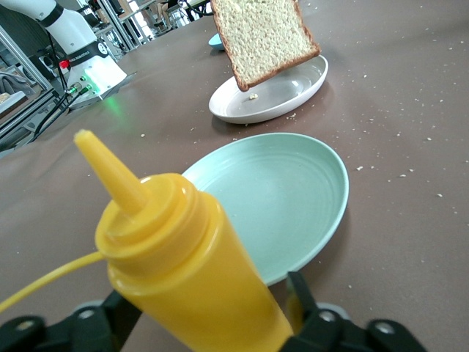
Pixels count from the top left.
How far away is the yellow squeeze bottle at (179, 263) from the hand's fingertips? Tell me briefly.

The separation between the fingertips and the yellow squeeze bottle at (179, 263) measures 0.084 m.

